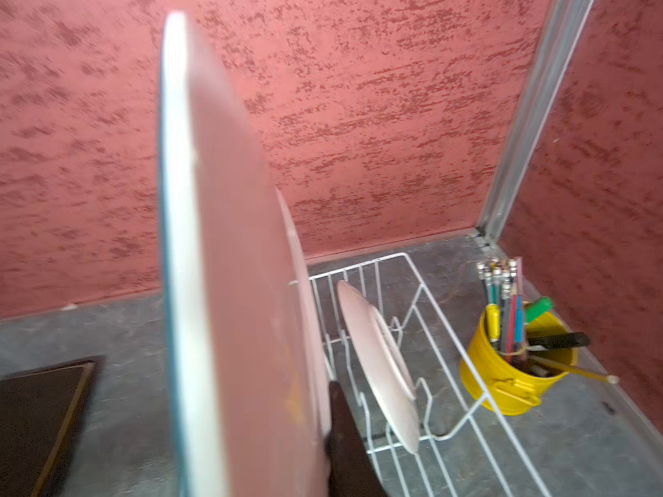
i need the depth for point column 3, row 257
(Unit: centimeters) 48.6 centimeters.
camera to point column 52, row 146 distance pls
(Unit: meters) 0.378 meters.
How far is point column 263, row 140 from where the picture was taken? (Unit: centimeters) 43.8 centimeters.
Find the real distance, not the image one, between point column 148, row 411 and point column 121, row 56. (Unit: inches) 19.1 inches.
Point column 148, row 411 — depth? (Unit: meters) 0.423 meters.
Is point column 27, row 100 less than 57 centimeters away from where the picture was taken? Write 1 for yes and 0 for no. 1
